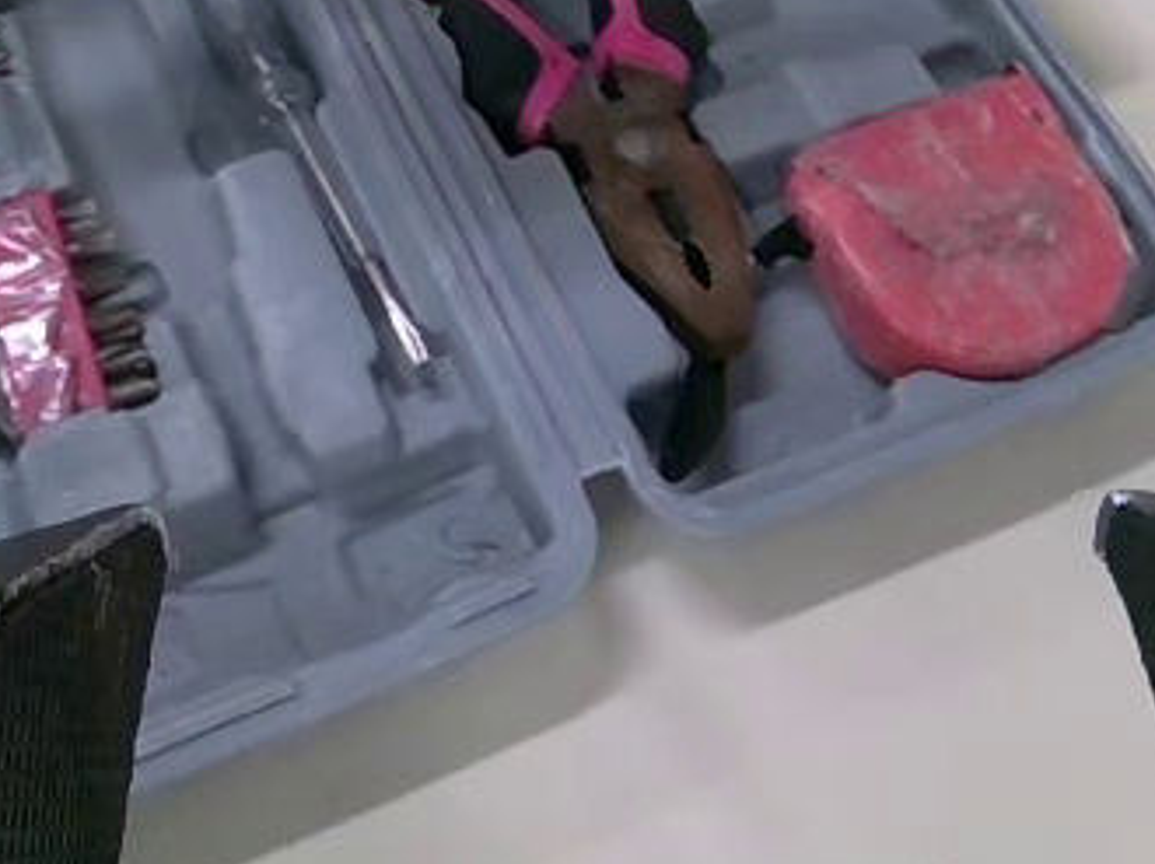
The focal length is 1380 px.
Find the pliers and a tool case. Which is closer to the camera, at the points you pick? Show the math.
Pliers: at (607, 103), depth ≈ 27.1 cm
Tool case: at (365, 522), depth ≈ 23.7 cm
Depths: 23.7 < 27.1
Closer: tool case
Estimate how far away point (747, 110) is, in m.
0.27
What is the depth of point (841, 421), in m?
0.25
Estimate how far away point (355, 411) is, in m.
0.24
